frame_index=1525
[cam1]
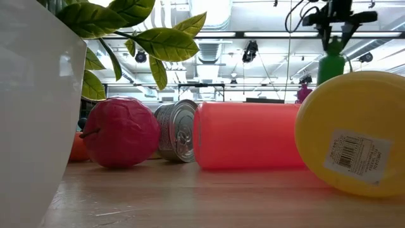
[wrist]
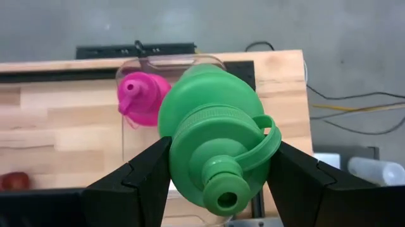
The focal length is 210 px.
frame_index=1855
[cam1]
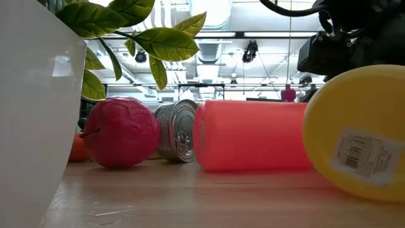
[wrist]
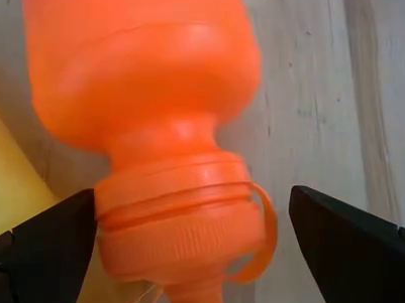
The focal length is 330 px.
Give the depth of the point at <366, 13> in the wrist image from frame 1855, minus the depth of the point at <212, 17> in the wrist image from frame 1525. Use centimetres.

-119.9 centimeters

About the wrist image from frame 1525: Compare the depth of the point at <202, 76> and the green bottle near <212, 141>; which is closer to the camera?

The green bottle near <212, 141>

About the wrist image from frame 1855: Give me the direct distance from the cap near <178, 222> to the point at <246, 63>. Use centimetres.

Around 5.0 centimeters

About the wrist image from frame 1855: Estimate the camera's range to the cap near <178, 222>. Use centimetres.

Around 8.2 centimeters

